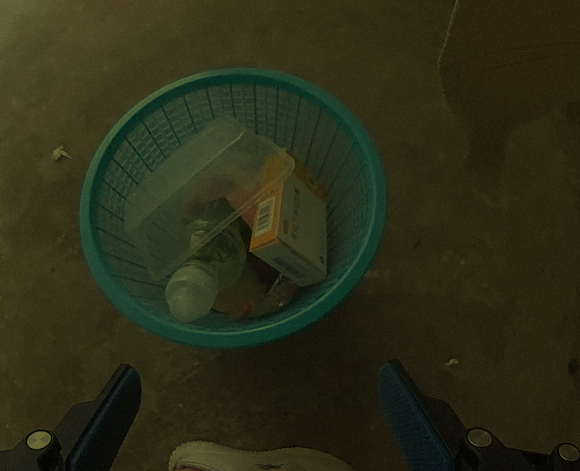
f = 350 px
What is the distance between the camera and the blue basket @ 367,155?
approx. 10.8 inches
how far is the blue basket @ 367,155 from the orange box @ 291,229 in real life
approx. 3.4 inches
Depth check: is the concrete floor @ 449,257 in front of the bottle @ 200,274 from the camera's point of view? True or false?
false
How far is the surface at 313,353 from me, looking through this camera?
approx. 16.8 inches
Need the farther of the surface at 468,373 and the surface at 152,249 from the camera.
the surface at 468,373
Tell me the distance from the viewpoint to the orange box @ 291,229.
approx. 11.2 inches
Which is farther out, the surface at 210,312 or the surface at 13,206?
the surface at 13,206
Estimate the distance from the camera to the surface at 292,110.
approx. 12.7 inches
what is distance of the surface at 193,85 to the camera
approx. 11.9 inches
